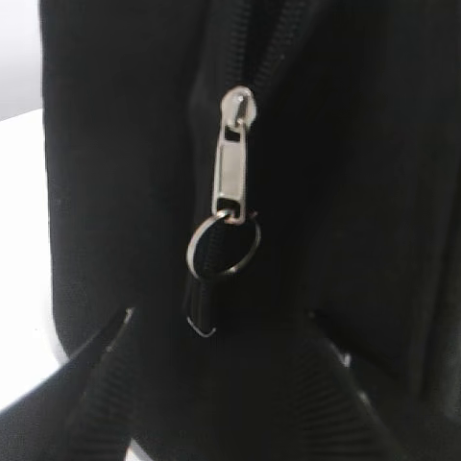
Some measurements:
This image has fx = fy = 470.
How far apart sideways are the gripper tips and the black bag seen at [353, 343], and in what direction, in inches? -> 1 right
